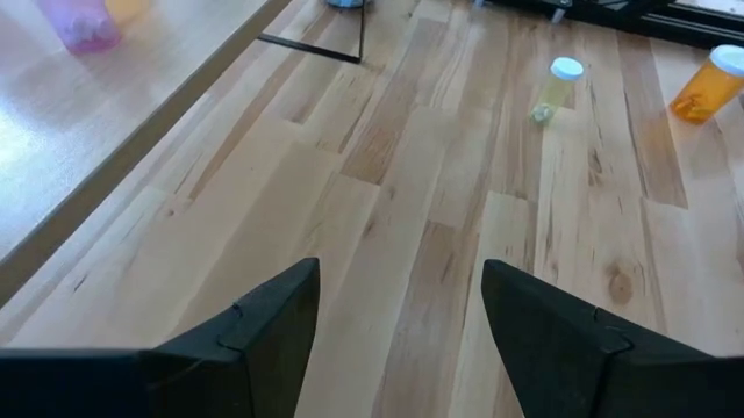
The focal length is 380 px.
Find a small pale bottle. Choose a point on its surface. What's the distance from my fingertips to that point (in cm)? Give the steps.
Where the fingertips would meet: pixel (409, 278), depth ≈ 11.0 cm
Small pale bottle: pixel (566, 69), depth ≈ 33.3 cm
Forward = object depth - fingertip depth = 33.3 - 11.0 = 22.3 cm
Right of the fingertips ≈ 16.1 cm
Down from the fingertips ≈ -14.7 cm
Total distance = sqrt(forward^2 + right^2 + down^2) = sqrt(22.3^2 + 16.1^2 + (-14.7)^2) = 31.2 cm
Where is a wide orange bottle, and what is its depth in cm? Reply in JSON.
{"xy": [714, 86], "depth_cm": 37.0}
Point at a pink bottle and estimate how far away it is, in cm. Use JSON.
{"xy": [84, 23], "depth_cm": 16.7}
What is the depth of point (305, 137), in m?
0.343
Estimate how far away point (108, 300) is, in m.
0.244
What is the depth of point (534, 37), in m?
0.476
